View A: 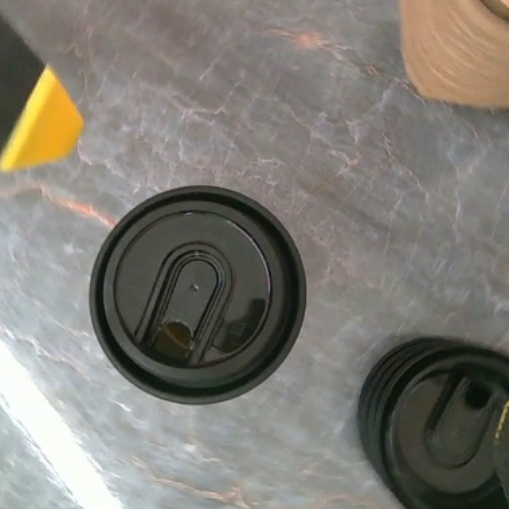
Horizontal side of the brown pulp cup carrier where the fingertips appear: left
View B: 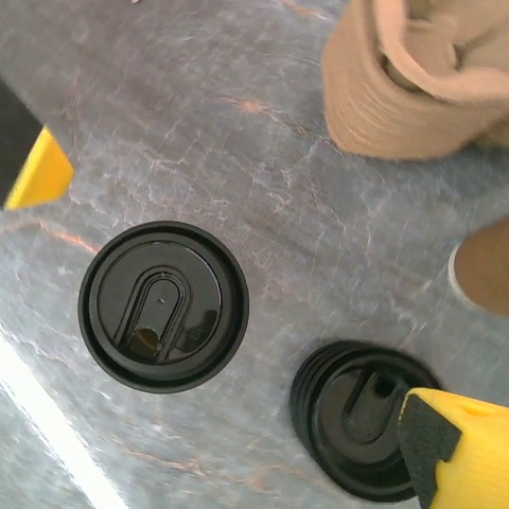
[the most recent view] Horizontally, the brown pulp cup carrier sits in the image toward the right.
